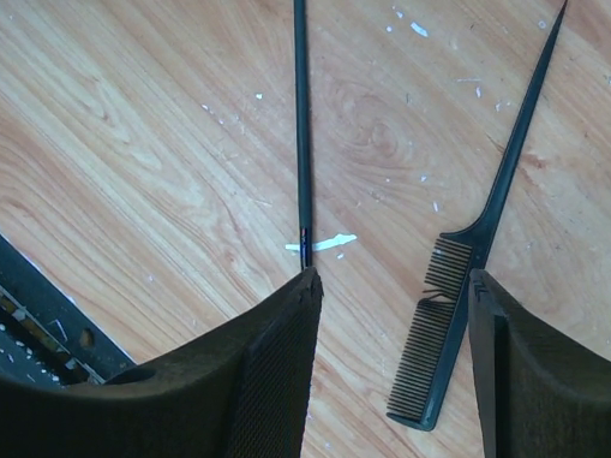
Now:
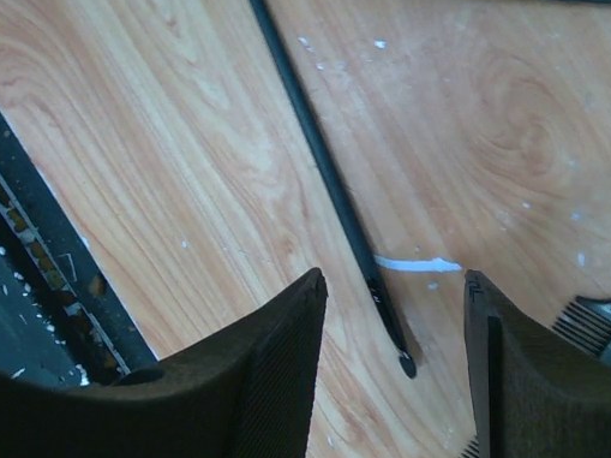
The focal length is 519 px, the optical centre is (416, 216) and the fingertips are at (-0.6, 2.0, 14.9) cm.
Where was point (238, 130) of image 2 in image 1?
[172, 182]
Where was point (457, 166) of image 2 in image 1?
[334, 165]
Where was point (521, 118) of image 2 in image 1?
[368, 122]
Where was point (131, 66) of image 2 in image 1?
[81, 156]
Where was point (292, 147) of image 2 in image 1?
[215, 183]
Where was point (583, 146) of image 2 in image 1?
[414, 129]
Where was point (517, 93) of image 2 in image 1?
[361, 105]
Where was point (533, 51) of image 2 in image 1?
[363, 75]
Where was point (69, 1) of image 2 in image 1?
[23, 121]
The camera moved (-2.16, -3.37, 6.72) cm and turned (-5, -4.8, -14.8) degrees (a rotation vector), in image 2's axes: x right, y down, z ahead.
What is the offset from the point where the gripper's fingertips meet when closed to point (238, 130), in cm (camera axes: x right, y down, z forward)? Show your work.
Match in image 1: (172, 182)
Lens distortion: small
Corrected for the turn = (172, 182) rotated by (5, 4.8, 14.8) degrees = (242, 84)
Disparity in y = 84 - 130 = -46 px
Pixels from centre = 84 - 216 = -132 px
Depth = (focal length * move down - pixels from centre * move ahead) / disparity = (519 * (-3.37) - (-132) * 6.72) / (-46) = (-1749.03 - (-887.04)) / (-46) = -861.99 / (-46) = 18.7 cm
Right of the camera = (x - centre x) * depth / focal length = (238 - 416) * 18.7 / 519 = -6.4 cm
Down from the camera = (y - centre y) * depth / focal length = (130 - 216) * 18.7 / 519 = -3.1 cm
Offset = (right, down, depth) - fingertips = (-6.4, -3.1, 18.7) - (-0.6, 2.0, 14.9) = (-5.8, -5.1, 3.8) cm
Between the fingers? no
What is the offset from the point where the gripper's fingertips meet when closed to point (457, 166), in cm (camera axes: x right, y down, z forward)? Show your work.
Match in image 1: (334, 165)
Lens distortion: small
Corrected for the turn = (334, 165) rotated by (5, 4.8, 14.8) degrees = (398, 106)
Disparity in y = 106 - 166 = -60 px
Pixels from centre = 106 - 216 = -110 px
Depth = (focal length * move down - pixels from centre * move ahead) / disparity = (519 * (-3.37) - (-110) * 6.72) / (-60) = (-1749.03 - (-739.2)) / (-60) = -1009.83 / (-60) = 16.8 cm
Right of the camera = (x - centre x) * depth / focal length = (457 - 416) * 16.8 / 519 = 1.3 cm
Down from the camera = (y - centre y) * depth / focal length = (166 - 216) * 16.8 / 519 = -1.6 cm
Offset = (right, down, depth) - fingertips = (1.3, -1.6, 16.8) - (-0.6, 2.0, 14.9) = (1.9, -3.6, 1.9) cm
Between the fingers? no
